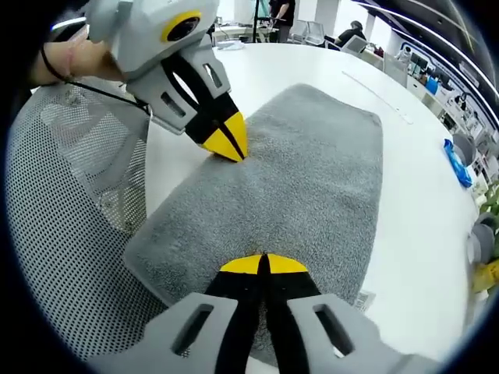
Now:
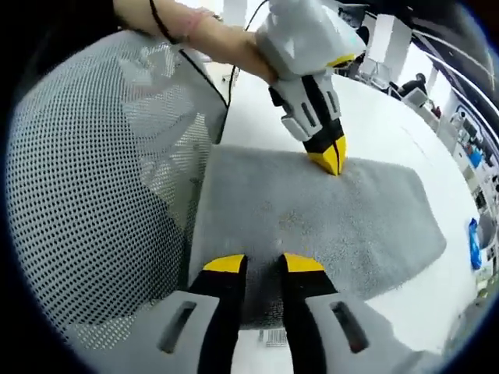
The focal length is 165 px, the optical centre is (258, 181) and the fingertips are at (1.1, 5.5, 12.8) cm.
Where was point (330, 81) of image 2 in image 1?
[209, 51]
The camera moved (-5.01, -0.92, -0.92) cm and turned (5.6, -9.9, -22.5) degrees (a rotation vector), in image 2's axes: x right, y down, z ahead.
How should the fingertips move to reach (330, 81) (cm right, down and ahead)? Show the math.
In image 1: (209, 51)
Lens distortion: too large to triangulate
Depth by eye ~ 15.1 cm
Right of the camera ~ 8.2 cm
Down from the camera ~ -11.4 cm
Offset = (right, down, depth) - fingertips = (8.2, -11.4, 15.1) - (1.1, 5.5, 12.8) = (7.1, -16.9, 2.3) cm
Between the fingers? no
